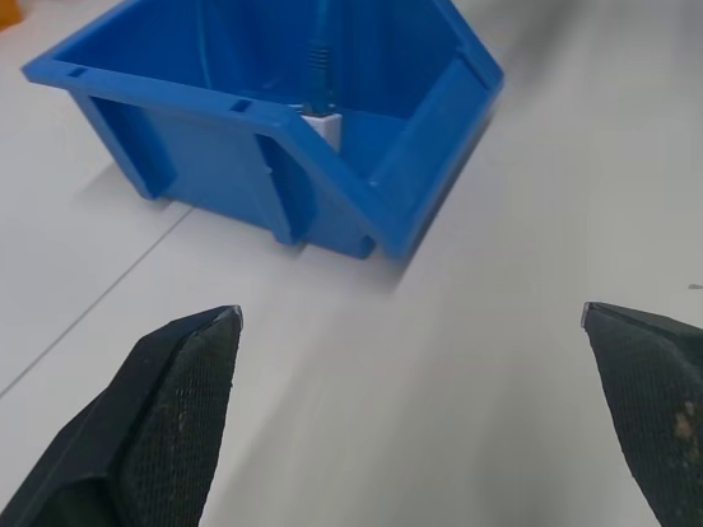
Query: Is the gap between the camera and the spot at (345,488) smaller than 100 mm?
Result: nope
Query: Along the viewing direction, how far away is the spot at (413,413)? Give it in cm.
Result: That's 18.4 cm.
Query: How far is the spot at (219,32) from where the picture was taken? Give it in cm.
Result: I'd say 31.2 cm.
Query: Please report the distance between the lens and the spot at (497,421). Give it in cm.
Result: Its depth is about 17.4 cm.
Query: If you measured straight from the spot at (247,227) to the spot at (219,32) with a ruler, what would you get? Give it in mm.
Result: The distance is about 133 mm.
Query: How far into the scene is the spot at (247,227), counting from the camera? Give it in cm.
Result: 26.8 cm.
